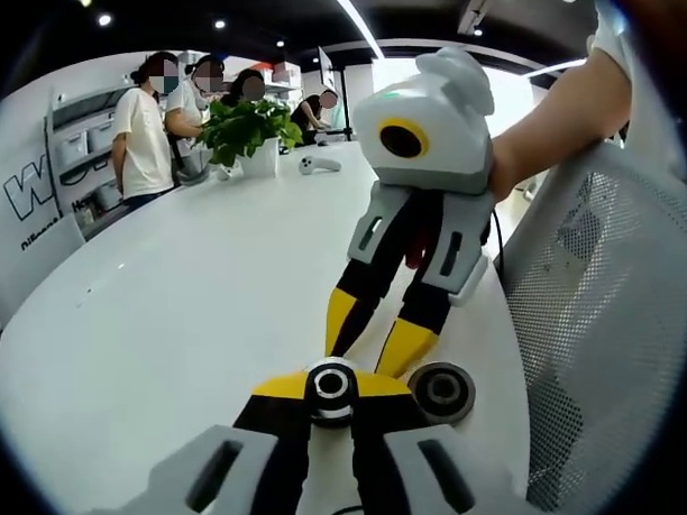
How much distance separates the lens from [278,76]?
10.832ft

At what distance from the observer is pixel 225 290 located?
22.7 cm

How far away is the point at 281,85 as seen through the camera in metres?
3.230

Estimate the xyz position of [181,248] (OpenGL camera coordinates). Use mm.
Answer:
(-268, 17, -327)

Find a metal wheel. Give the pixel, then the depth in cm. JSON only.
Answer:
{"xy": [333, 383], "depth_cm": 12.3}

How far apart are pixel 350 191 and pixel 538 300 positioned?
0.405 metres

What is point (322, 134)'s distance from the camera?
1.803m

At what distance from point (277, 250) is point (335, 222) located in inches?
4.04

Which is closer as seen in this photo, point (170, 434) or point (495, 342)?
point (170, 434)

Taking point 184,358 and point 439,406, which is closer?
point 439,406

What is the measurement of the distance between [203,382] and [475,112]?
0.245 m

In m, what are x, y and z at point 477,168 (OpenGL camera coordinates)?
(0.070, 0.047, -0.104)

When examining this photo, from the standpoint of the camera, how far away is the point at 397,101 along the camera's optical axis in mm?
93

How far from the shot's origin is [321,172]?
0.699 meters

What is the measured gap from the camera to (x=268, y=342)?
0.168 metres

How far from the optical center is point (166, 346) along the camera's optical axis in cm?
15.9

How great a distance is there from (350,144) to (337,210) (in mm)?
1319

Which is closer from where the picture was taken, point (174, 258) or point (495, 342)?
point (495, 342)
